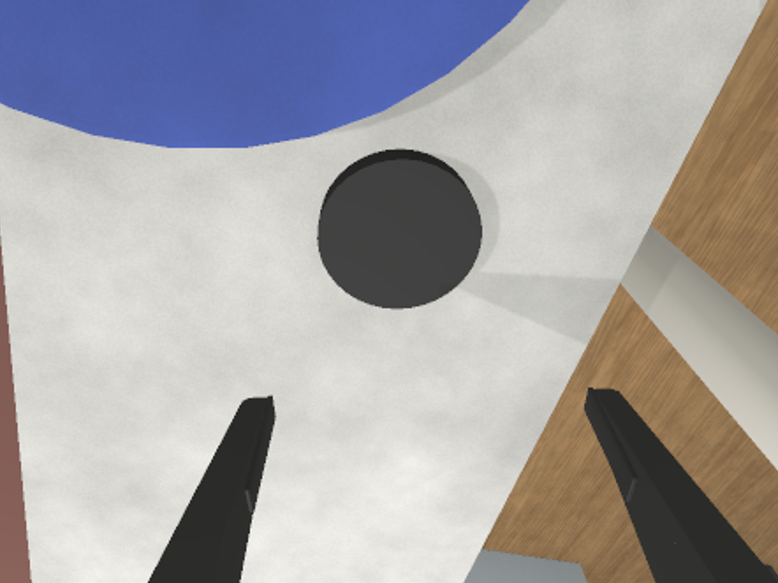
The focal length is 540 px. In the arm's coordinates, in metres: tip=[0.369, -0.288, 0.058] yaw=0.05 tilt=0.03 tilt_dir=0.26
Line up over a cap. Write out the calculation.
Cap: pixel (398, 229)
Where the gripper would land: (406, 257)
Offset right in the picture ~ -0.002 m
Offset up in the picture ~ 0.011 m
Picture right, in the arm's axes = (cos(yaw), sin(yaw)) = (cos(0.05), sin(0.05)) = (0.999, 0.050)
Picture up, in the arm's axes = (-sin(yaw), cos(yaw)) = (-0.050, 0.999)
Move = offset right * picture right + offset up * picture up = -0.002 * (0.999, 0.050) + 0.011 * (-0.050, 0.999) = (-0.003, 0.011) m
Target = tip + move = (0.369, -0.288) + (-0.003, 0.011) = (0.366, -0.277) m
Length of the move = sqrt((-0.003)**2 + 0.011**2) = 0.011 m
Lined up before moving (within 0.02 m)? 0.011 < 0.02, so yes
